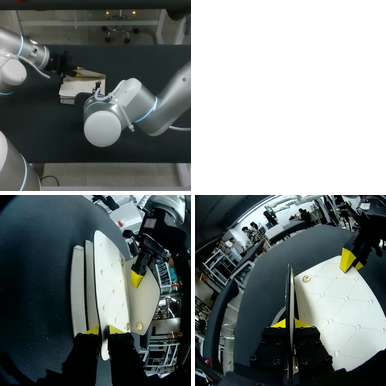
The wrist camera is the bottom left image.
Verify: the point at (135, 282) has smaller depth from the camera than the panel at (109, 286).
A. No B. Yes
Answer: A. No
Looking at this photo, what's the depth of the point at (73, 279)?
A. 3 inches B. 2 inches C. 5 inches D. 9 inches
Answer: C. 5 inches
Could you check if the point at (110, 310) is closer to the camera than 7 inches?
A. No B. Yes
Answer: B. Yes
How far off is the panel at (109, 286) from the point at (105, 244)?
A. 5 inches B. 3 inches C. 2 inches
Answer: B. 3 inches
